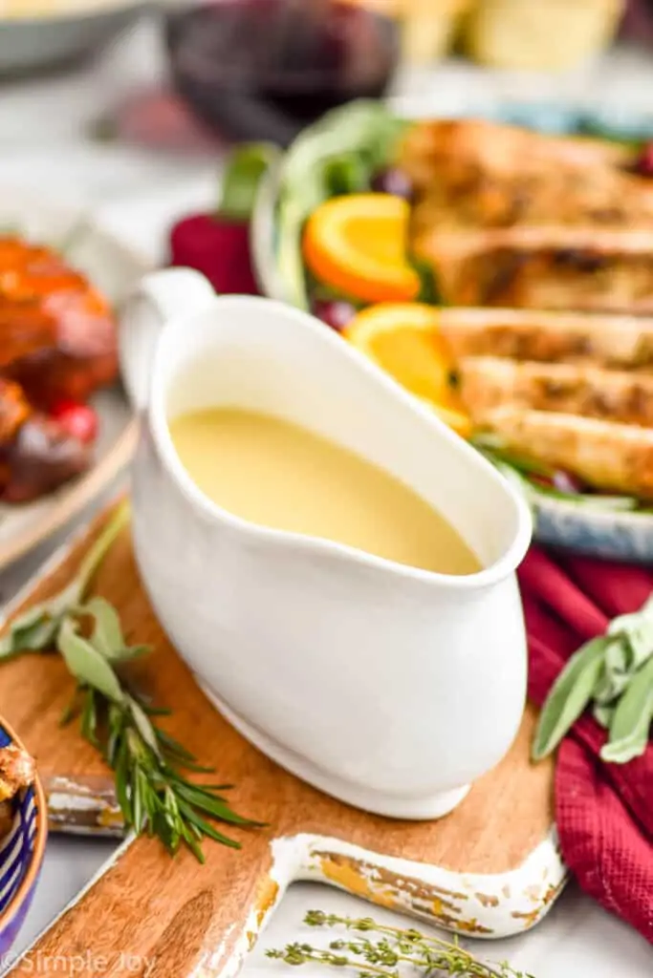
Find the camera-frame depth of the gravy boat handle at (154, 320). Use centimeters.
66cm.
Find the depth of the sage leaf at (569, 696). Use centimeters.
62cm.
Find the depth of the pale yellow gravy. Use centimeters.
62cm.
